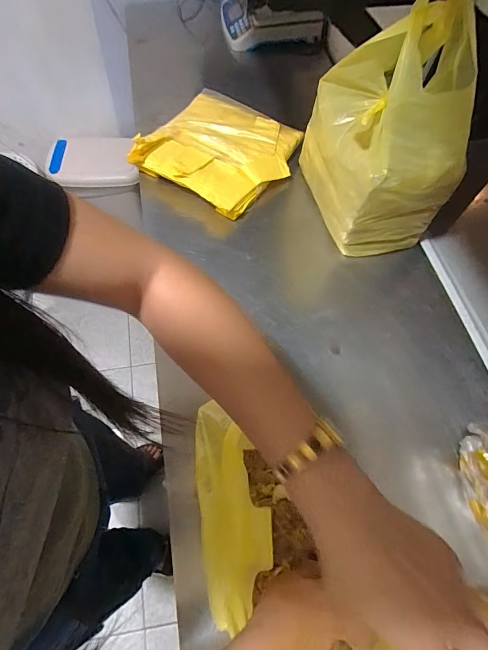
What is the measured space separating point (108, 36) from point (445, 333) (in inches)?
50.48

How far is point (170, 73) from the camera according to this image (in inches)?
41.74

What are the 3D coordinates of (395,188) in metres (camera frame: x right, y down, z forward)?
(0.198, -0.182, 0.490)

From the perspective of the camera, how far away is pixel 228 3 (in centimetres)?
87.6

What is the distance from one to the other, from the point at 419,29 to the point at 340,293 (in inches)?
13.41

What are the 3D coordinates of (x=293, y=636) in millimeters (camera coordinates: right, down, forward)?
(38, 252, 305)

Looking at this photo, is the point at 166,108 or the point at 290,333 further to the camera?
the point at 166,108

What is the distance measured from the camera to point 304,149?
66.2 centimetres

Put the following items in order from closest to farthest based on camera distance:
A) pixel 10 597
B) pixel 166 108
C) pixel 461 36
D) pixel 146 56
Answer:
pixel 10 597 → pixel 461 36 → pixel 146 56 → pixel 166 108

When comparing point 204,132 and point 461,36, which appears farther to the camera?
point 204,132

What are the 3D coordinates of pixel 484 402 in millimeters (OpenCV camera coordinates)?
(332, 106, 538)

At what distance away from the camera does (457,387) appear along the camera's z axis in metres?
0.539

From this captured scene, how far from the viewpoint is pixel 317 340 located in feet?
1.844

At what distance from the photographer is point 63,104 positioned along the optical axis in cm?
139.0

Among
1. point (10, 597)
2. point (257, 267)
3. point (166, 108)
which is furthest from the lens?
point (166, 108)

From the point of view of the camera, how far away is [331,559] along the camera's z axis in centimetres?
23.3

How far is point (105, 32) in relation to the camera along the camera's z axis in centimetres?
107.7

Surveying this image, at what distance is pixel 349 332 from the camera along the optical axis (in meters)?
0.571

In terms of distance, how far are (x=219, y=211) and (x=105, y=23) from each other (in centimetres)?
91.3

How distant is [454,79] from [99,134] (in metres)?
1.347

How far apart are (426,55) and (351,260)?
29.0cm

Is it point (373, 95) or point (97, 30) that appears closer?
point (373, 95)

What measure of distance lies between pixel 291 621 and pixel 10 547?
0.240 metres
